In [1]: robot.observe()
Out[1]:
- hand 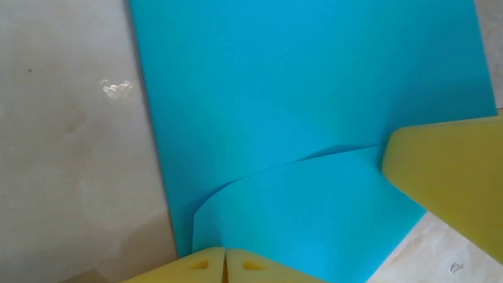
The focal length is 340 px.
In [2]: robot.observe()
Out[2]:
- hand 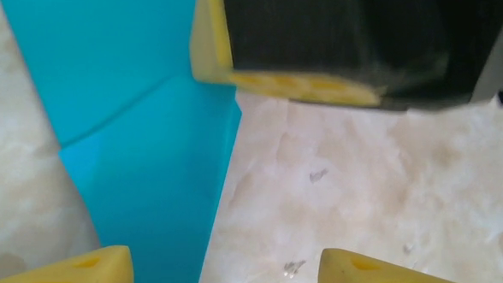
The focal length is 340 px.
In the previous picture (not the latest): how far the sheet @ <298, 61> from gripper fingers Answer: 2.4 inches
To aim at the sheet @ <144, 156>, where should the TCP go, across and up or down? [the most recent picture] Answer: left by 1.4 inches; up by 0.0 inches
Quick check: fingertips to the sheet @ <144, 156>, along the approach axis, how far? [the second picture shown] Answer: 2.5 inches
